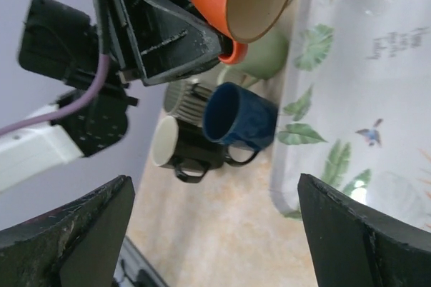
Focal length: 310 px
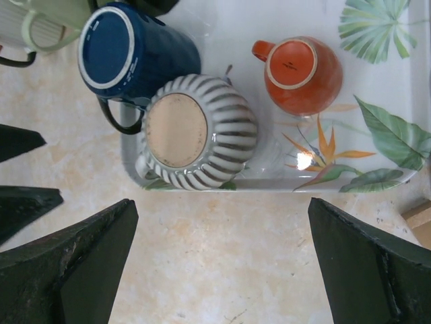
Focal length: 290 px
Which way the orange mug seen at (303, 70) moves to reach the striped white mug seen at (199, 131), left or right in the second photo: left.
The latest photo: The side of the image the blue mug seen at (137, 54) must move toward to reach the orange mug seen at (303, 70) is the right.
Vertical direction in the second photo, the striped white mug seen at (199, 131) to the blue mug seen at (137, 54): up.
